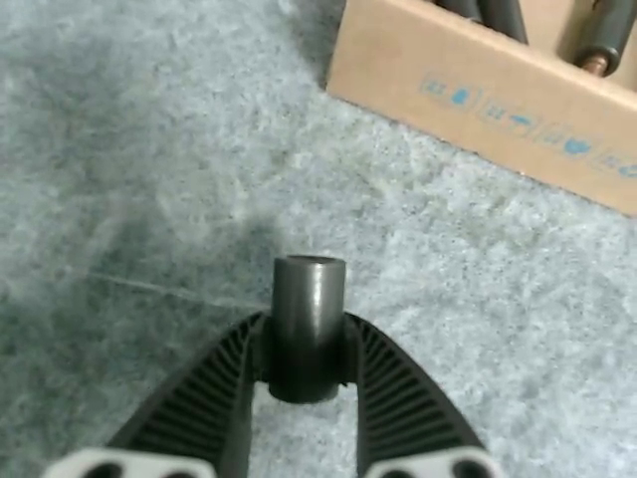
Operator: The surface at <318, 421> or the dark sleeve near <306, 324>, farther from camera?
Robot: The surface at <318, 421>.
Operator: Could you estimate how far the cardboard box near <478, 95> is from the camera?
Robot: 15.0 centimetres.
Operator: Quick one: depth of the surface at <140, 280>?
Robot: 14.3 centimetres.
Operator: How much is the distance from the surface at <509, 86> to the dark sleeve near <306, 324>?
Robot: 9.8 centimetres.
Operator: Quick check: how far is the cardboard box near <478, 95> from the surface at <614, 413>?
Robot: 11.9 centimetres.
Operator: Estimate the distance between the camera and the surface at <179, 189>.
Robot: 15.4 centimetres.
